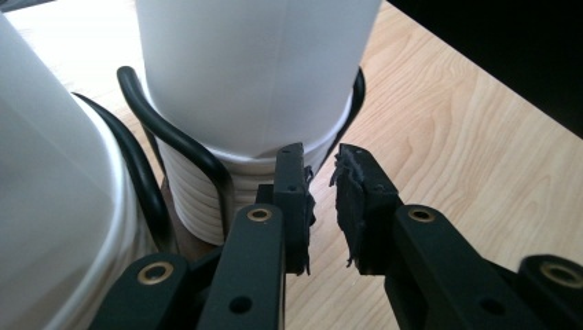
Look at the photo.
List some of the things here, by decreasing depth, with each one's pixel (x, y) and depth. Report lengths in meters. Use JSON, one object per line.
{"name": "black wire cup holder", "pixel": [153, 204], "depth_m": 0.092}
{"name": "white plastic cup", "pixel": [246, 79], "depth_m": 0.084}

